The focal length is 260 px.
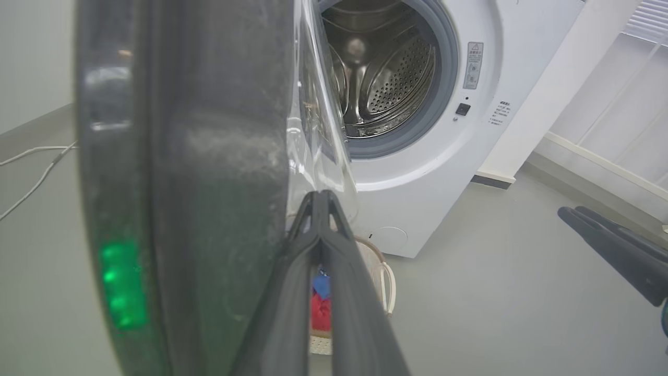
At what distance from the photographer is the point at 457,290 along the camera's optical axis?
753 millimetres

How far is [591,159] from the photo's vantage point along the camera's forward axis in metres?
1.51

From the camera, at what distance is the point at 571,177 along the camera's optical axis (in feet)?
5.08

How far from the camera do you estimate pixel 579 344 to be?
681mm

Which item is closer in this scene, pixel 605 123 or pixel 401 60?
pixel 401 60

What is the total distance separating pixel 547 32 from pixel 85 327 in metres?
1.00

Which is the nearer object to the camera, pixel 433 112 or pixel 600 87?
pixel 433 112

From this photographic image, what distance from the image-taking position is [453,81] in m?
0.47

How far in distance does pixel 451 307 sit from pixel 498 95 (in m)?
0.56

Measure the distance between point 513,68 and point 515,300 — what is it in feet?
2.31

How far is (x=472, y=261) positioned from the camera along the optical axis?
2.808 feet

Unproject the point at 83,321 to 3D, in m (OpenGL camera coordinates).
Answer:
(-0.495, -0.282, -0.485)

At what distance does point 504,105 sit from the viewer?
0.48m

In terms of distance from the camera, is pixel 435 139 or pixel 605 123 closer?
pixel 435 139

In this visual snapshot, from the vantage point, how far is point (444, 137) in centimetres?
54.3

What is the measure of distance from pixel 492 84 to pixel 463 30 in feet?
0.38

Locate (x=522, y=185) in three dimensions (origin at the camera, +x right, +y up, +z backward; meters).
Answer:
(1.074, -0.022, -1.402)
